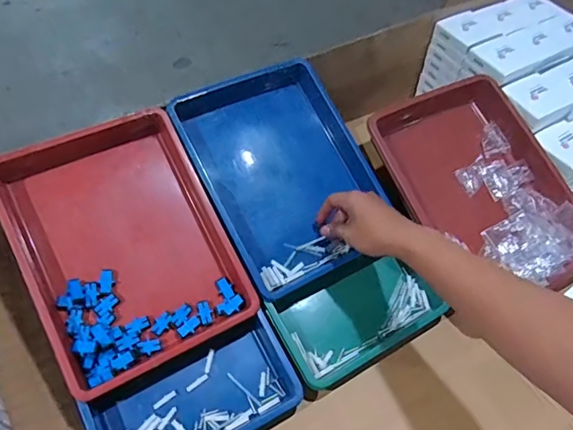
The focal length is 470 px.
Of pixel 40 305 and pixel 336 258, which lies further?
pixel 336 258

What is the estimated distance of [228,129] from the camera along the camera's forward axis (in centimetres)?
69.9

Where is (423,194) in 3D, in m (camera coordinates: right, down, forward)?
(0.220, -0.033, 0.749)

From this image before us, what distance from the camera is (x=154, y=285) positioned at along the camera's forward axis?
0.612 metres

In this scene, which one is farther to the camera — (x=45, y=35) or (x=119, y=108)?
(x=45, y=35)

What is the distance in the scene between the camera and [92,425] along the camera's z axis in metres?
0.527

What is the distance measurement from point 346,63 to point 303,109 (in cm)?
18.6

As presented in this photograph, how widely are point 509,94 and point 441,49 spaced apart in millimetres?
160

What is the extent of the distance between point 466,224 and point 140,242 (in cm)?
48.8

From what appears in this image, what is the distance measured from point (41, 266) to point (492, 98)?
726mm

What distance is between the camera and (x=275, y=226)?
67.9cm

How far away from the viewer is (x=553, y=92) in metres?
0.770

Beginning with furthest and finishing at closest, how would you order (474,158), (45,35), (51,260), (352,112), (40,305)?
(45,35) > (352,112) > (474,158) > (51,260) > (40,305)

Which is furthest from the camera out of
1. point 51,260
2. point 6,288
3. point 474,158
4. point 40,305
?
point 474,158

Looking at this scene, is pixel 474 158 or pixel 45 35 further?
pixel 45 35

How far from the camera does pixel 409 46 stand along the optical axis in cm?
85.4

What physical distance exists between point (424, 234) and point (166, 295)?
334 millimetres

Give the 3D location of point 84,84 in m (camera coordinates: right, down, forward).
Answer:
(-0.934, -0.603, 2.176)

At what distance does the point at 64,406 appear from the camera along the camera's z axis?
590 mm

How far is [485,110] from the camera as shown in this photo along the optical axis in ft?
2.591

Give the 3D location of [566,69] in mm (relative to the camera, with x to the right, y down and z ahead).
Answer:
(484, -251, 803)

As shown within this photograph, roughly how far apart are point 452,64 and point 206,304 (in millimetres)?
608

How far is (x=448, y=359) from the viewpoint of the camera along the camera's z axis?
627mm
